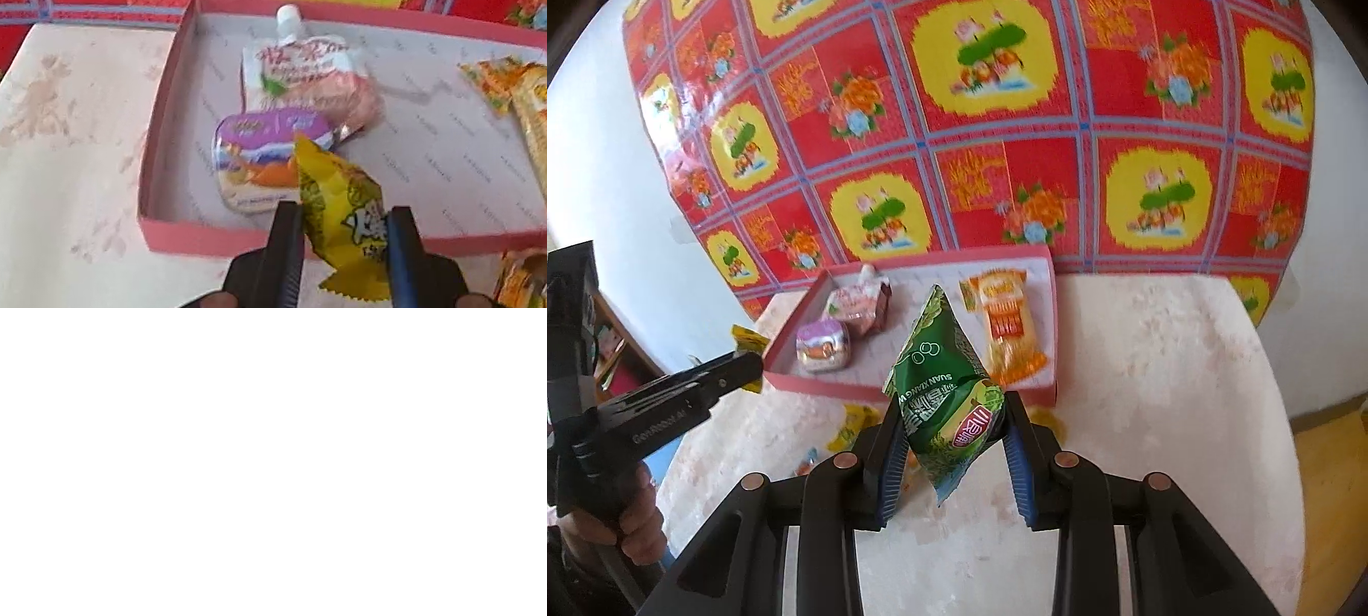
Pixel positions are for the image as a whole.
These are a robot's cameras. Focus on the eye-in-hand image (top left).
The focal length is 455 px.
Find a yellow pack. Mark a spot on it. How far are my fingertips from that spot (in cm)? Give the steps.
Where the fingertips would meet: pixel (338, 217), depth ≈ 13.1 cm
Yellow pack: pixel (340, 214), depth ≈ 11.2 cm
Forward = object depth - fingertip depth = 11.2 - 13.1 = -1.9 cm
Right of the fingertips ≈ 0.1 cm
Down from the fingertips ≈ -0.6 cm
Straight-line distance = sqrt(forward^2 + right^2 + down^2) = sqrt((-1.9)^2 + 0.1^2 + (-0.6)^2) = 2.0 cm
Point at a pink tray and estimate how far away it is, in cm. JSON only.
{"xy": [180, 113], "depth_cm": 25.1}
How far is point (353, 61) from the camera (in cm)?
26.1
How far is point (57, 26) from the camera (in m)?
0.29
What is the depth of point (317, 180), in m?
0.12
